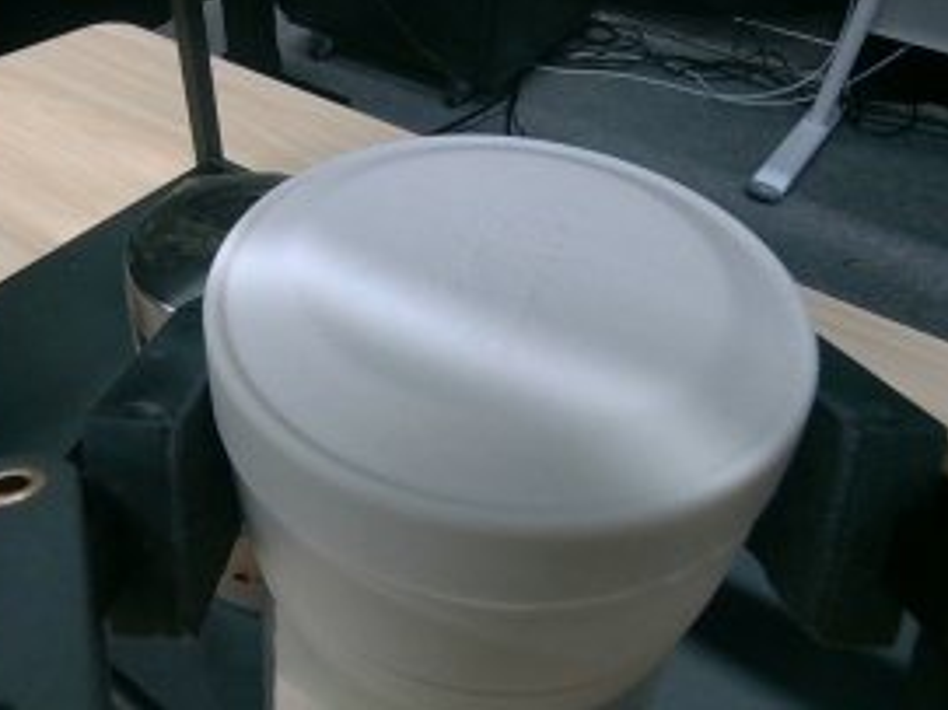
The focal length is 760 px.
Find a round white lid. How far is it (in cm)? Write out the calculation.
Position in the image: (515, 341)
Endpoints: (208, 334), (813, 334)
Size in the image = 813 - 208 = 605 px
True size: about 5.6 cm
Depth = focal length * true size / size in the image = 760 * 5.6 / 605 = 7.0 cm
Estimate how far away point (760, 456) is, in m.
0.06
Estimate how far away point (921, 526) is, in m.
0.07
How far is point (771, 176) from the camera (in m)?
1.78
